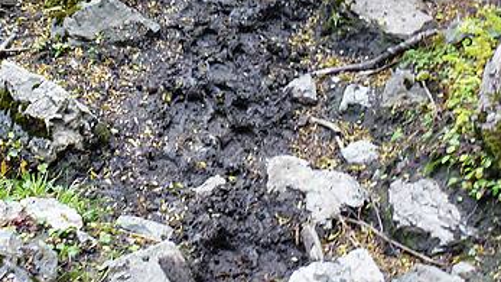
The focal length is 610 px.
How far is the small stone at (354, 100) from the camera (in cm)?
429.3
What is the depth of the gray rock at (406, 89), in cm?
409.8
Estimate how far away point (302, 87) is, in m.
4.53
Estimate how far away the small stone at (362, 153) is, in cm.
381.2
